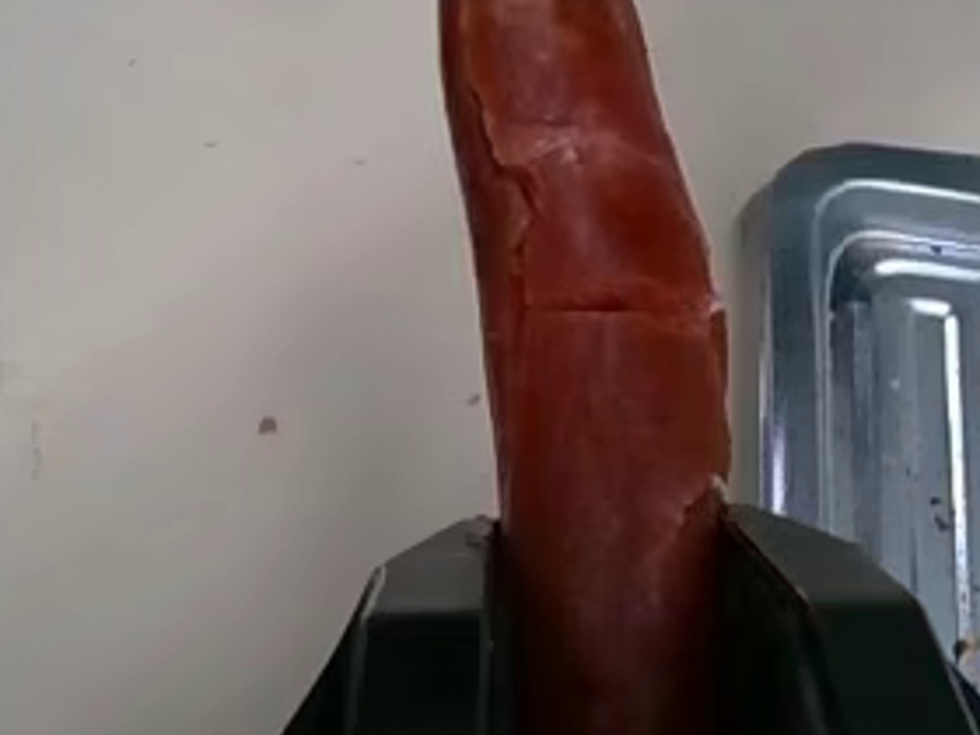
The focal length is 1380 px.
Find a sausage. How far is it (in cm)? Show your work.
Position in the image: (600, 302)
Edges: (501, 526), (718, 510)
Apparent size = sqrt((718 - 501)^2 + (526 - 510)^2) = 218 px
True size ≈ 1.4 cm
Distance = focal length * true size / apparent size = 1380 * 1.4 / 218 = 8.9 cm
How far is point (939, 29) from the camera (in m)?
0.230
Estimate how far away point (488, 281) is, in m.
0.096
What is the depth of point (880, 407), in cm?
19.1
